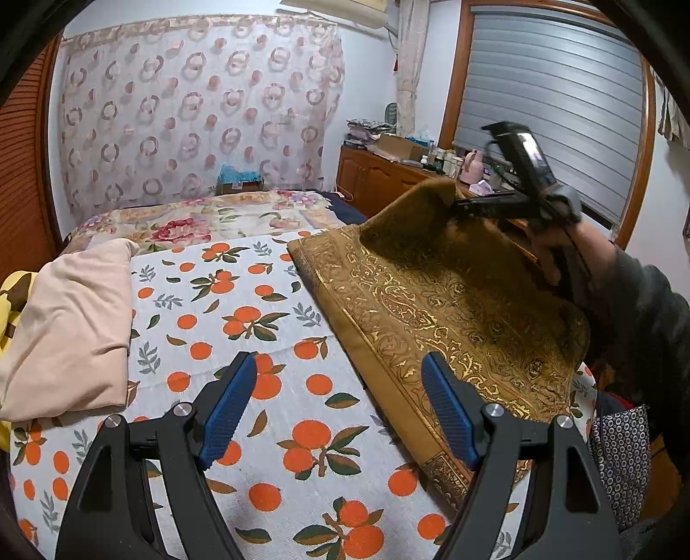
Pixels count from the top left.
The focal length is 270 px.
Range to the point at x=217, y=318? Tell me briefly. That's 235 millimetres.
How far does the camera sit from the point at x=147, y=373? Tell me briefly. Looks like 172 millimetres.
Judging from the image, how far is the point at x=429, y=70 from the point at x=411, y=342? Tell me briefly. That's roughly 2269 millimetres.
